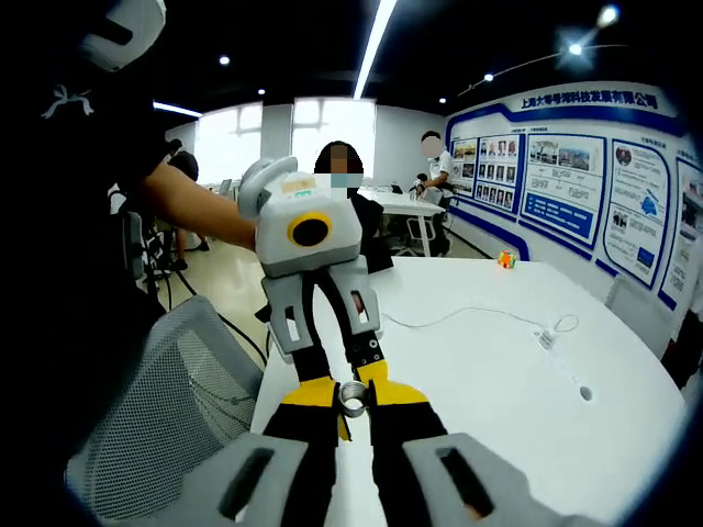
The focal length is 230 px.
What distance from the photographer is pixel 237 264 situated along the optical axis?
2632mm

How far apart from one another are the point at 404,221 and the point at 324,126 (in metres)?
2.981

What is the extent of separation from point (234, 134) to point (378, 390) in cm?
541.0

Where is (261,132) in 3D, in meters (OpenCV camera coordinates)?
(-1.930, -2.887, 3.884)

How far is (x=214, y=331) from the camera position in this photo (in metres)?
0.276

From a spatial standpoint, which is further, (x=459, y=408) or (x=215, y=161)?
(x=215, y=161)

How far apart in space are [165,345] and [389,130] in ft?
16.081

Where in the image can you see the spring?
(352, 399)

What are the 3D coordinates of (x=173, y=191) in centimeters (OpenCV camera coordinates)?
(-25.4, -11.2, 23.5)

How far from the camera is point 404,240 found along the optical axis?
266.0 cm

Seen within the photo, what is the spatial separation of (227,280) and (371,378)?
251.9 cm

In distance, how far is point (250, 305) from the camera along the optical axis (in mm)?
1859

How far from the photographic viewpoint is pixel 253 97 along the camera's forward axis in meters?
3.509

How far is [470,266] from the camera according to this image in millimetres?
793

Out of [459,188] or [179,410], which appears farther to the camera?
[459,188]

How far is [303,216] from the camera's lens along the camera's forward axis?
0.132 meters

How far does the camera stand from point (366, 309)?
16.6 centimetres
